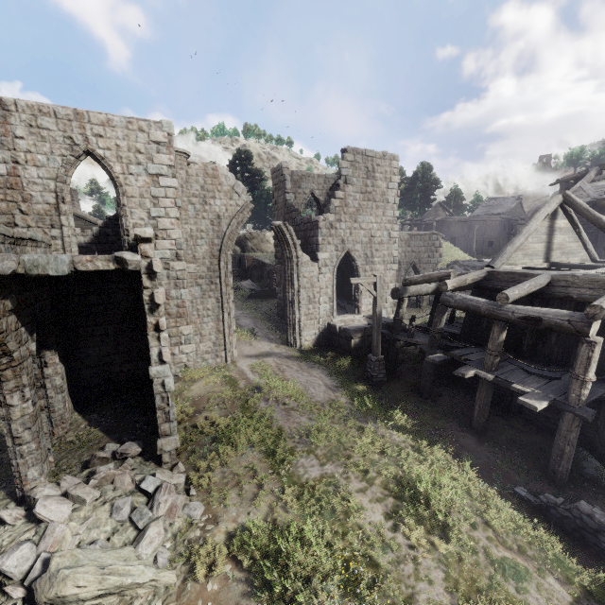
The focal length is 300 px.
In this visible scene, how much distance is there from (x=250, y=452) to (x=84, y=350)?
7.88 metres

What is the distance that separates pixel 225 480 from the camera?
8.23 m

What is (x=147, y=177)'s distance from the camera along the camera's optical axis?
12070 mm

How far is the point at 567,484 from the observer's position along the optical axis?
8.29 m

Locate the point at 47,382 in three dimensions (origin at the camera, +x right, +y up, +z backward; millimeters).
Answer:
(-8198, -2570, -9734)

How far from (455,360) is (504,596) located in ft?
21.4

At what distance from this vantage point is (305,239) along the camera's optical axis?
17.9 metres

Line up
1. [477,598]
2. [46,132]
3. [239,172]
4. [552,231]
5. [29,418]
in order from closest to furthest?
[477,598] < [29,418] < [46,132] < [552,231] < [239,172]

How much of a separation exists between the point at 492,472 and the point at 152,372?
10.1 metres

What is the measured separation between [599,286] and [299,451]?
10.2m

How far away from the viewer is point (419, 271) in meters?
22.4

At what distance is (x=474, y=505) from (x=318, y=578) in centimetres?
429

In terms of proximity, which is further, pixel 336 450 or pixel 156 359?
pixel 336 450

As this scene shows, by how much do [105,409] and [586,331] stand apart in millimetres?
15262

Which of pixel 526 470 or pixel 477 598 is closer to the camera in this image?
pixel 477 598

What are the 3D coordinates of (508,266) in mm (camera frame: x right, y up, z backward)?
(8841, 1565, -13008)

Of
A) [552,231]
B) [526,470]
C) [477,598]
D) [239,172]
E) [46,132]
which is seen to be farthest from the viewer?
[239,172]

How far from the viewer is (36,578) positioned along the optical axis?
5590 millimetres

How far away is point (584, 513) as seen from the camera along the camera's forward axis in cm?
671

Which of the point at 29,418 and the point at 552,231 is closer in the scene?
the point at 29,418

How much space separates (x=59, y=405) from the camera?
10.0 metres

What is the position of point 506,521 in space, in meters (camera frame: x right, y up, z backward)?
(4.80, -5.15, -7.12)

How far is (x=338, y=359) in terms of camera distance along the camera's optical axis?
1491 cm
